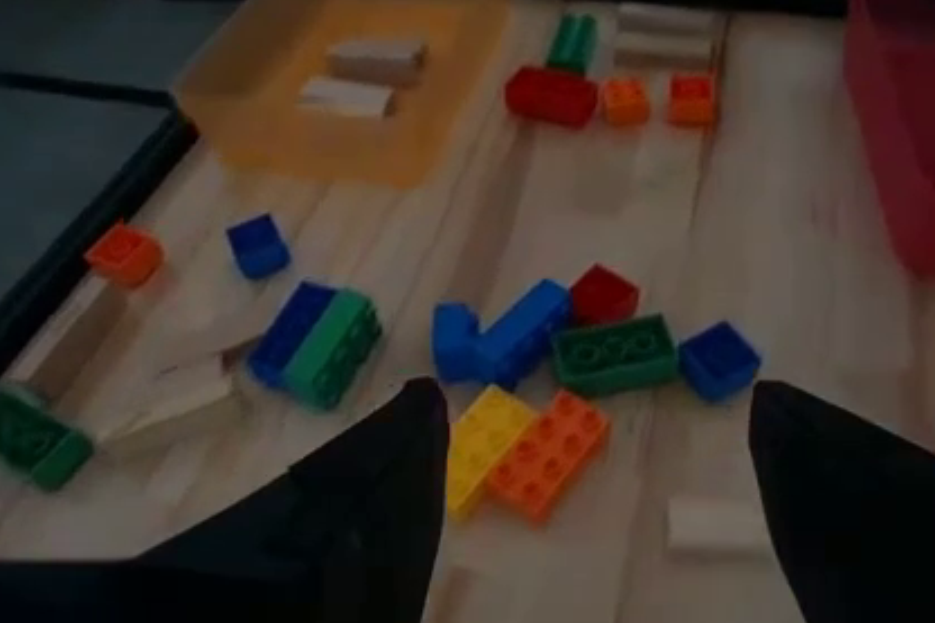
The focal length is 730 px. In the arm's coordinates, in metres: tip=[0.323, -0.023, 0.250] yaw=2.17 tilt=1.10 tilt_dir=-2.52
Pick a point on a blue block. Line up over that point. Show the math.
Blue block: pixel (720, 358)
Spot straight below the gripper: below the picture
Error right in the picture: about 0.075 m
Error up in the picture: about 0.179 m
Picture right, in the arm's axes = (cos(yaw), sin(yaw)) = (cos(2.17), sin(2.17)) = (-0.564, 0.826)
Picture up, in the arm's axes = (-sin(yaw), cos(yaw)) = (-0.826, -0.564)
Move = error right * picture right + error up * picture up = 0.075 * (-0.564, 0.826) + 0.179 * (-0.826, -0.564) = (-0.190, -0.039) m
Goal = tip + move = (0.323, -0.023) + (-0.190, -0.039) = (0.133, -0.062) m
Length of the move = sqrt((-0.190)^2 + (-0.039)^2) = 0.194 m
Already lined up (within 0.02 m)? 0.194 >= 0.02, so no
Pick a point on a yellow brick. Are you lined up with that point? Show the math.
Yellow brick: pixel (488, 426)
Spot straight below the gripper: below the picture
Error right in the picture: about -0.047 m
Error up in the picture: about 0.145 m
Picture right, in the arm's axes = (cos(yaw), sin(yaw)) = (cos(2.17), sin(2.17)) = (-0.564, 0.826)
Picture up, in the arm's axes = (-sin(yaw), cos(yaw)) = (-0.826, -0.564)
Move = error right * picture right + error up * picture up = -0.047 * (-0.564, 0.826) + 0.145 * (-0.826, -0.564) = (-0.093, -0.121) m
Goal = tip + move = (0.323, -0.023) + (-0.093, -0.121) = (0.230, -0.144) m
Length of the move = sqrt((-0.093)^2 + (-0.121)^2) = 0.153 m
Lined up (within 0.02 m)? 0.153 >= 0.02, so no
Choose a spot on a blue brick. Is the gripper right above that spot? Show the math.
Blue brick: pixel (255, 239)
Spot straight below the gripper: below the picture
Error right in the picture: about -0.203 m
Error up in the picture: about 0.281 m
Picture right, in the arm's axes = (cos(yaw), sin(yaw)) = (cos(2.17), sin(2.17)) = (-0.564, 0.826)
Picture up, in the arm's axes = (-sin(yaw), cos(yaw)) = (-0.826, -0.564)
Move = error right * picture right + error up * picture up = -0.203 * (-0.564, 0.826) + 0.281 * (-0.826, -0.564) = (-0.118, -0.326) m
Goal = tip + move = (0.323, -0.023) + (-0.118, -0.326) = (0.205, -0.349) m
Length of the move = sqrt((-0.118)^2 + (-0.326)^2) = 0.347 m
Lined up (within 0.02 m)? 0.347 >= 0.02, so no
